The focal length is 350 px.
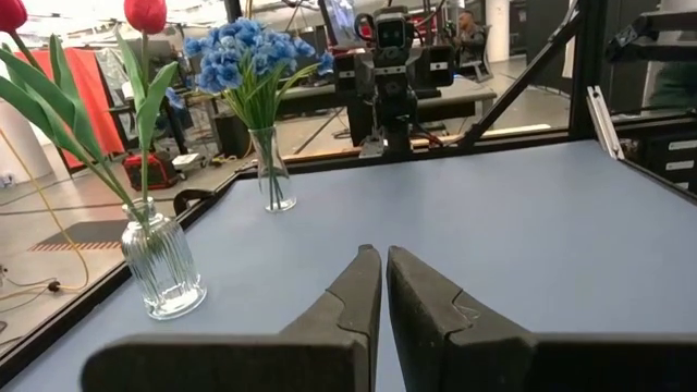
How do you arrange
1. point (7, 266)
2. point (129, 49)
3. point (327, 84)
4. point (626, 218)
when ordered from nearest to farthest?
point (129, 49) → point (626, 218) → point (327, 84) → point (7, 266)

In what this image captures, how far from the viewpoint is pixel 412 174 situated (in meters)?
0.671

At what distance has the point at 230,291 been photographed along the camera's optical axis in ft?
1.349

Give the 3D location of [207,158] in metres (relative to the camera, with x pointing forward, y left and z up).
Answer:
(4.525, 1.855, 0.525)

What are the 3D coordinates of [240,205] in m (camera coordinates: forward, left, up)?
(0.665, 0.211, -0.011)

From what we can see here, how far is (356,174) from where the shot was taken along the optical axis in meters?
0.723

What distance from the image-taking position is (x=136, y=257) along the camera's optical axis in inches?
14.08

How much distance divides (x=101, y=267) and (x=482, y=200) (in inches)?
105.36

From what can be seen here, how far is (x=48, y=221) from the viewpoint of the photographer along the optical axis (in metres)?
3.376

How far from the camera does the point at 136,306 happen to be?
0.411 metres

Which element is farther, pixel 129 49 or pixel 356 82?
pixel 356 82

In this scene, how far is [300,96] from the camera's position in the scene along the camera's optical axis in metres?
1.083

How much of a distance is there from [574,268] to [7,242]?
13.680 ft

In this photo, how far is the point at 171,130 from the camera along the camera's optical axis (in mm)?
4415

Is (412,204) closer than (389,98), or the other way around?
(412,204)

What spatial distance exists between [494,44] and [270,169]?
4.381 meters

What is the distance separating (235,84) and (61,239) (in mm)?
3360
